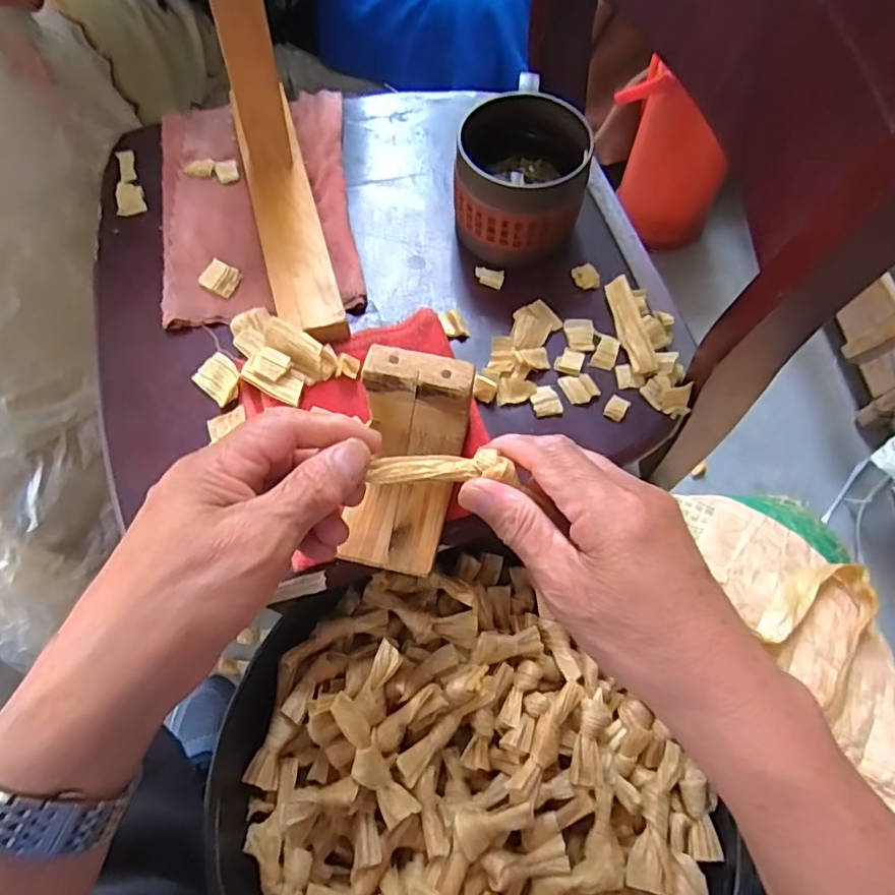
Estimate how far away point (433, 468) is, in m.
0.266
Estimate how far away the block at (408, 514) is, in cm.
32.5
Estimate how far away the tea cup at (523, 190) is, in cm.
42.4
